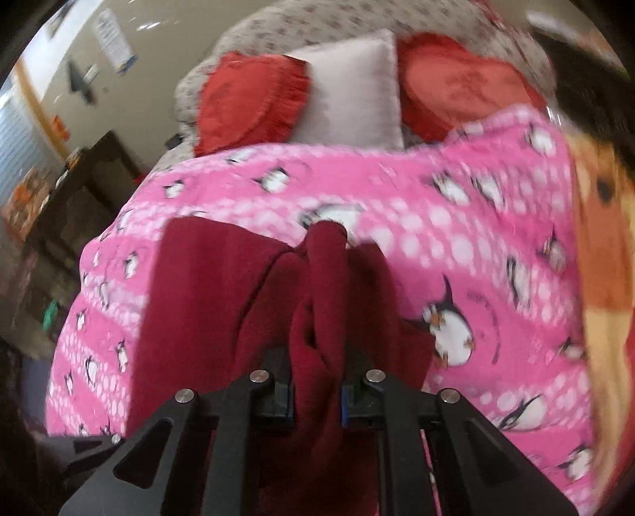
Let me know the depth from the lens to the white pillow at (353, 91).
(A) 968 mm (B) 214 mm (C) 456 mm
C
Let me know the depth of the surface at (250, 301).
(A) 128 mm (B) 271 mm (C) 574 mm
A
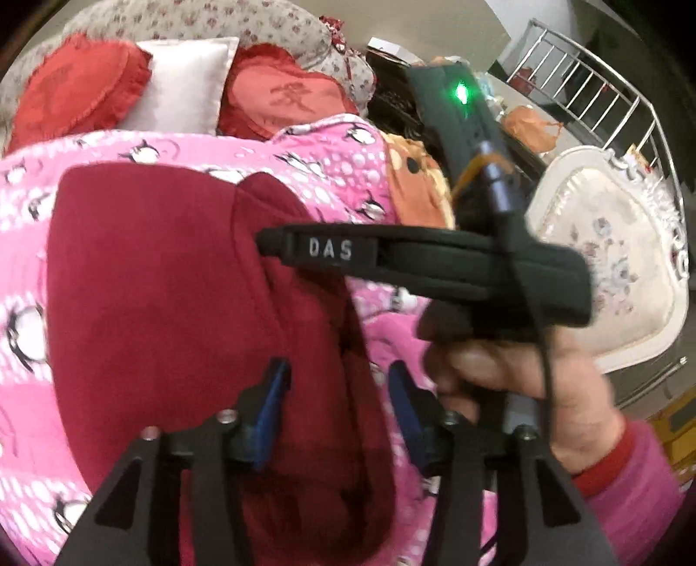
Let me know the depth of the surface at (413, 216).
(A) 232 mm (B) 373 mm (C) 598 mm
B
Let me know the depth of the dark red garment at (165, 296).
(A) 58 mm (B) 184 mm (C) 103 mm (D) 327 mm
C
